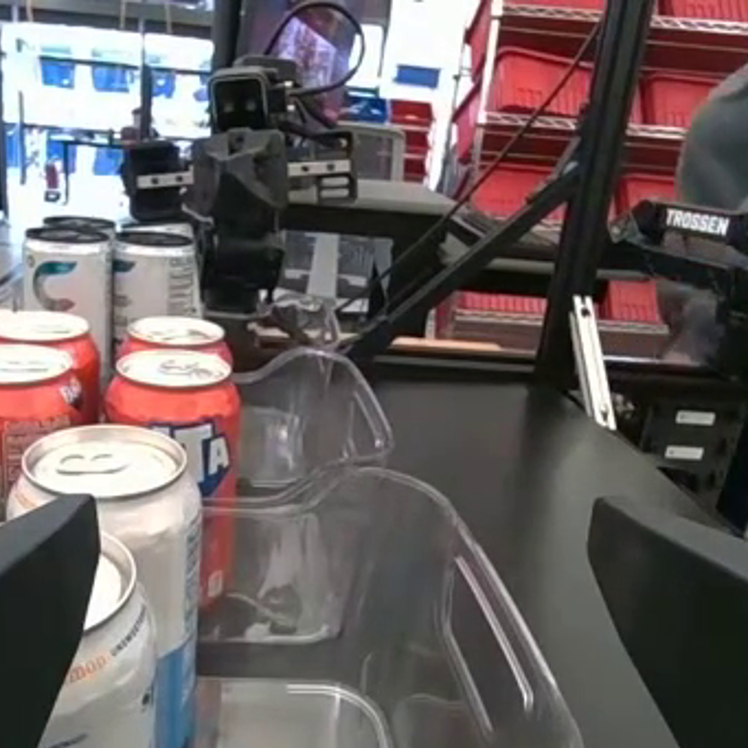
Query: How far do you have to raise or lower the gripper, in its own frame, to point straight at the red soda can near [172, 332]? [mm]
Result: Down 37 mm
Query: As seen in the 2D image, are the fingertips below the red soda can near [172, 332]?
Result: Yes
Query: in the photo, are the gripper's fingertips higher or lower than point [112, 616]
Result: Higher
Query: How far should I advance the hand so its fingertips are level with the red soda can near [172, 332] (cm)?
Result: 26.5 cm
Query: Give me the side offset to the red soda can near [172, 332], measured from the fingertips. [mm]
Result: Left 74 mm
